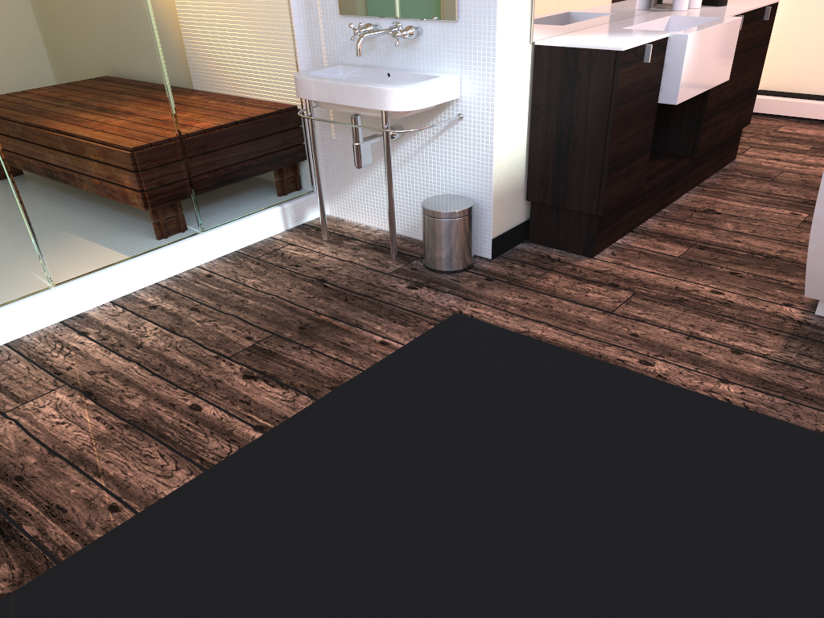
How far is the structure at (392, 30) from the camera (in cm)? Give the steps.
Edges: (350, 39), (420, 30)
Actual size ≈ 27.2 cm
Size in pixels = √((420 − 350)² + (39 − 30)²) = 71 px
Focal length ≈ 710 px
Distance from the camera = focal length × actual size ÷ size in pixels = 710 × 27.2 ÷ 71 = 272.0 cm
